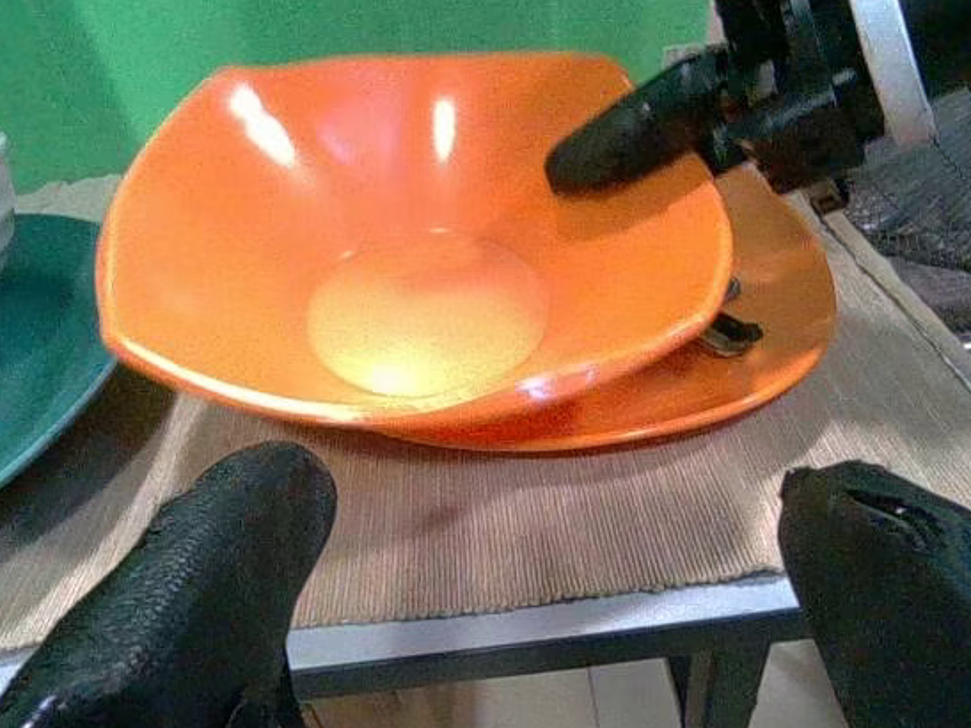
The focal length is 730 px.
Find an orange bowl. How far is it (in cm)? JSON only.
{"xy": [338, 242], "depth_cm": 27.9}
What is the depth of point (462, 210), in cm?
28.5
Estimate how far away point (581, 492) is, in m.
0.20
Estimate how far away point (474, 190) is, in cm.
28.3
